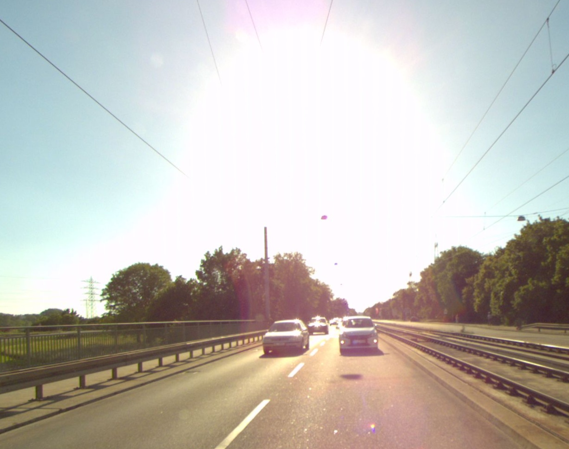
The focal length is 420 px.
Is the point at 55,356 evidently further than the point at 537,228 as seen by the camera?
No

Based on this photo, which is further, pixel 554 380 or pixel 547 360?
pixel 547 360

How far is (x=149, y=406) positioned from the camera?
8360mm

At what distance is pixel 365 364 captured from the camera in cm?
1301

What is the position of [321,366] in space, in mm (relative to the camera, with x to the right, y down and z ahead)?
(1202, 4570, 13175)

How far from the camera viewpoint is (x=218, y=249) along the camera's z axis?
185ft

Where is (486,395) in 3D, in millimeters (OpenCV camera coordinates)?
(3647, 3023, 6770)

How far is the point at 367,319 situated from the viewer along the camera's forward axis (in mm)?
19703

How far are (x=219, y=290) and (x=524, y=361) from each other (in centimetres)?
4538

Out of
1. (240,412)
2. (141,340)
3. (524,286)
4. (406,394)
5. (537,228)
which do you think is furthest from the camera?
(537,228)

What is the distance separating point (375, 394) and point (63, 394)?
275 inches

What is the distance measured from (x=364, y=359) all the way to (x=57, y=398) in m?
9.41

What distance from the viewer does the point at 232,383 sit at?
34.4ft

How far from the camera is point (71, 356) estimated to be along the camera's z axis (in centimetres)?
1487

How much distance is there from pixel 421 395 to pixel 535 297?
1587 inches

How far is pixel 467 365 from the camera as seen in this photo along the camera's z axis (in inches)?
456

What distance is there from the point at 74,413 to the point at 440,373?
7.94 meters

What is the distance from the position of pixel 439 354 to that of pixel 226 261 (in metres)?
41.8

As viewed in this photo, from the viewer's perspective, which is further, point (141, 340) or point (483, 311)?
point (483, 311)

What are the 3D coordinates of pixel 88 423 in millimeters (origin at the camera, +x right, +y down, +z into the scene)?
(-3340, 3424, 7292)

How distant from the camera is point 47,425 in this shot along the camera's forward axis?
727cm

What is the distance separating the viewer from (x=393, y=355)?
1525cm

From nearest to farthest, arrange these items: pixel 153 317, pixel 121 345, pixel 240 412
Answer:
pixel 240 412 < pixel 121 345 < pixel 153 317
